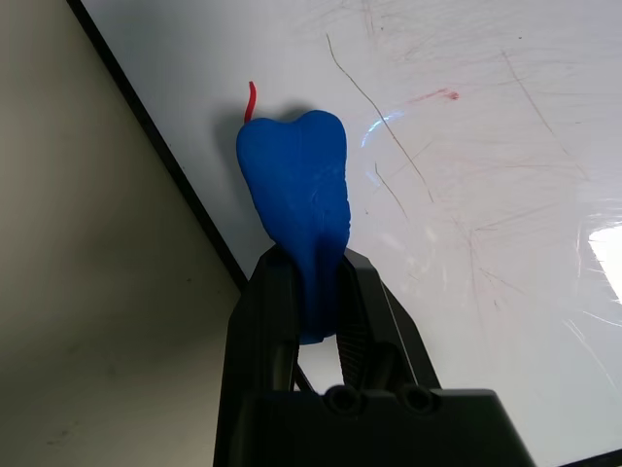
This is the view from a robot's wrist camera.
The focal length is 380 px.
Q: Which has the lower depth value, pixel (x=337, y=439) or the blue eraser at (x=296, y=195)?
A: Pixel (x=337, y=439)
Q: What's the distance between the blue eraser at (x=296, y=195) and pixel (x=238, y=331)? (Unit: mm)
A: Around 47 millimetres
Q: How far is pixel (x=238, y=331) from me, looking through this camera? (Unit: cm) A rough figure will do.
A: Around 9 centimetres
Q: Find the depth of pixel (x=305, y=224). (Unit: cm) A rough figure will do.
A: Around 12 centimetres
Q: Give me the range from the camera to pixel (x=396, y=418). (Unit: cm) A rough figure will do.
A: Around 6 centimetres
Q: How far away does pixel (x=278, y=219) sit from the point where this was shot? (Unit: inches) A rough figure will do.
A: Around 5 inches
